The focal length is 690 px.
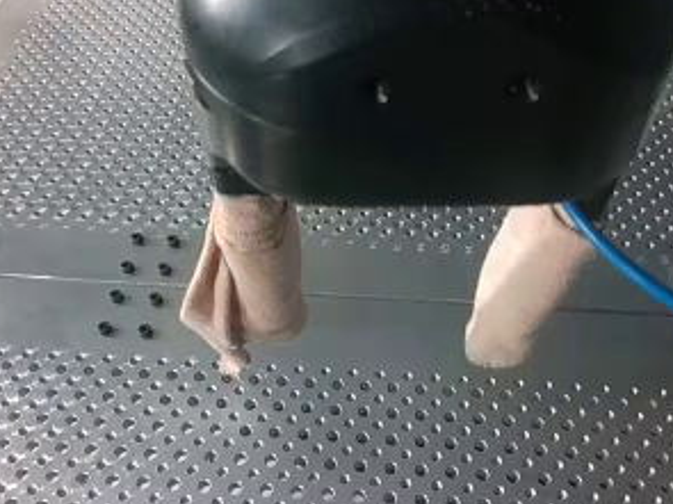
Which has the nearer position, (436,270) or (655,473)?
(655,473)

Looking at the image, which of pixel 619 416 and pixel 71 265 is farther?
pixel 71 265

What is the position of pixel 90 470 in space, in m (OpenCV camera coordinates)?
(-0.161, 0.143, 0.455)

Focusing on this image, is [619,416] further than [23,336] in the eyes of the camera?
No

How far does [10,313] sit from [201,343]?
0.152 metres

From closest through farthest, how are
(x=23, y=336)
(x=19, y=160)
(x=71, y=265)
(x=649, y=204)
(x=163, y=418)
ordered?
(x=163, y=418)
(x=23, y=336)
(x=71, y=265)
(x=649, y=204)
(x=19, y=160)

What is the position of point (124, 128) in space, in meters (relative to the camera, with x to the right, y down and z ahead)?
(-0.205, -0.119, 0.680)

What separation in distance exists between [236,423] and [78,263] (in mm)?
201

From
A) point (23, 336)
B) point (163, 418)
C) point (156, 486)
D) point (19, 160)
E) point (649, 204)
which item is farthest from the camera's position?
point (19, 160)

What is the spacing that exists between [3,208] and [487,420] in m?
0.444

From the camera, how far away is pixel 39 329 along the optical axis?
1.735 feet

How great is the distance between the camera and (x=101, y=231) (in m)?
0.593

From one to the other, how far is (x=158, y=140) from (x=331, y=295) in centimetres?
25.0

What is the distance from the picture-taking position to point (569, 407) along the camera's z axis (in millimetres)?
479

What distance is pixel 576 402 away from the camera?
18.97 inches

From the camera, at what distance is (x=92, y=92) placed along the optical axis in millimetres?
718

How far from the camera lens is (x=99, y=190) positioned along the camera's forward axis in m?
0.626

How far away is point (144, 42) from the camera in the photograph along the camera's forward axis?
30.47 inches

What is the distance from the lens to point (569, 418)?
474 mm

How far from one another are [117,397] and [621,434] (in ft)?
1.147

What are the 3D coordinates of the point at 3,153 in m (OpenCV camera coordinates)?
(-0.310, -0.091, 0.659)

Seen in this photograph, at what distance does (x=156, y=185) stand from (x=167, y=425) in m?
0.240

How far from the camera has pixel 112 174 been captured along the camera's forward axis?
63.9 centimetres
